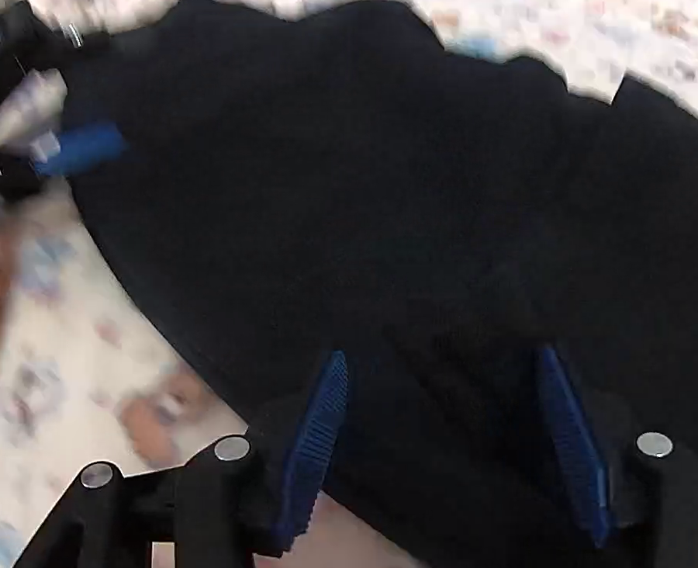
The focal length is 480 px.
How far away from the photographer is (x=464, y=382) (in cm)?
14.1

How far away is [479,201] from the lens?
185 millimetres

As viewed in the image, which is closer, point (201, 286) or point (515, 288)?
point (515, 288)

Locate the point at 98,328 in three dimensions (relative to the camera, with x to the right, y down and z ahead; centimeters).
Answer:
(-11.2, 2.2, 19.2)

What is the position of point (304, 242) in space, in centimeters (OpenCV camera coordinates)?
(-1.9, -1.7, 19.8)

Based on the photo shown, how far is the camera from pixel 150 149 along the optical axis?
0.816 ft

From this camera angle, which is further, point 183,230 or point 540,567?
point 183,230

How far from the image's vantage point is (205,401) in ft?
0.53

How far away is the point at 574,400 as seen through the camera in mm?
89

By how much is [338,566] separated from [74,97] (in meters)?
0.37

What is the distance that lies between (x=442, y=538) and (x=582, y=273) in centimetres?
9.7

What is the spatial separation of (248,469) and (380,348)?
88 mm

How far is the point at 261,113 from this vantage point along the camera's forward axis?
24.4cm

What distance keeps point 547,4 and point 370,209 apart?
35.5 centimetres

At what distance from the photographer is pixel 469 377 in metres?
0.14

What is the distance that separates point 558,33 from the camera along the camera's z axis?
0.34 meters

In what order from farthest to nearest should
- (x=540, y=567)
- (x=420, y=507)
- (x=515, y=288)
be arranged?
(x=515, y=288)
(x=420, y=507)
(x=540, y=567)

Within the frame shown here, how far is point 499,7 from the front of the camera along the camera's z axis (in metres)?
0.39

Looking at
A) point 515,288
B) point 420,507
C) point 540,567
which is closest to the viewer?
point 540,567

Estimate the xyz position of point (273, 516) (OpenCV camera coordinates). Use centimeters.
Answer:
(-1.3, 3.7, 6.9)

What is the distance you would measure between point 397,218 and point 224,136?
0.364ft

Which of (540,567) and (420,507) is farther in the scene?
(420,507)
